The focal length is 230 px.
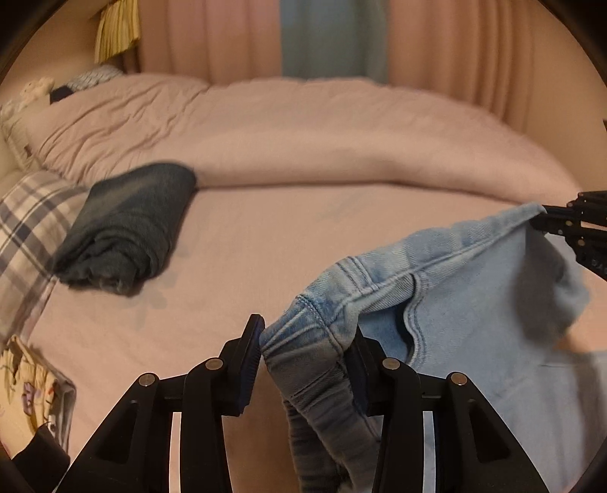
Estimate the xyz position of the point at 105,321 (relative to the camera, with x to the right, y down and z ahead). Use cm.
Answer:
(-23.7, 7.3, 20.0)

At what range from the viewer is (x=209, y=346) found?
0.190 meters

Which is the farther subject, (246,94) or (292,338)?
(246,94)

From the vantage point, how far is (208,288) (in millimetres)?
234

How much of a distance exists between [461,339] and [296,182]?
31.5 centimetres

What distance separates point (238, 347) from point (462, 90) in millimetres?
1345

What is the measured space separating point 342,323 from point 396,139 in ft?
1.136

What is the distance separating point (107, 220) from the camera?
196 mm

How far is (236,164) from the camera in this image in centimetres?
33.7

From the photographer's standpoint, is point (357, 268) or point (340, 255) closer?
point (357, 268)

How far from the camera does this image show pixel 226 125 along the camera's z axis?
414 millimetres

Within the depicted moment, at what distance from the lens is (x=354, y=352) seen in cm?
8.4

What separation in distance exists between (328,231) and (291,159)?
13.5 centimetres

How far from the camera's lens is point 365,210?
31.3 cm

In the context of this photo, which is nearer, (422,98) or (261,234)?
(261,234)

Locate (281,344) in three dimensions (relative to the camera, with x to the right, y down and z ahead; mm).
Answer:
(-9, 36, 94)

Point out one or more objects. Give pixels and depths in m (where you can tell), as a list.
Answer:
- plaid pillow [27,228]
- pink bed sheet [266,235]: 0.285 m
- rolled pink duvet [304,140]: 0.327 m
- patterned cloth [34,394]

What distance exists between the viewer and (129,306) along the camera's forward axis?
0.707 feet
